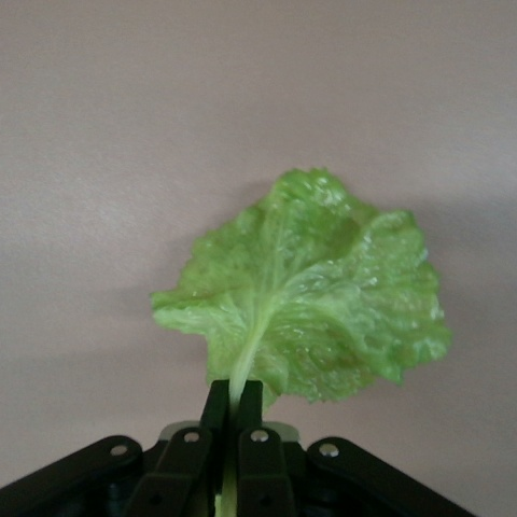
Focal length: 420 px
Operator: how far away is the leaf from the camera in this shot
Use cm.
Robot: 19.8
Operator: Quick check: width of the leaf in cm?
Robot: 12.9
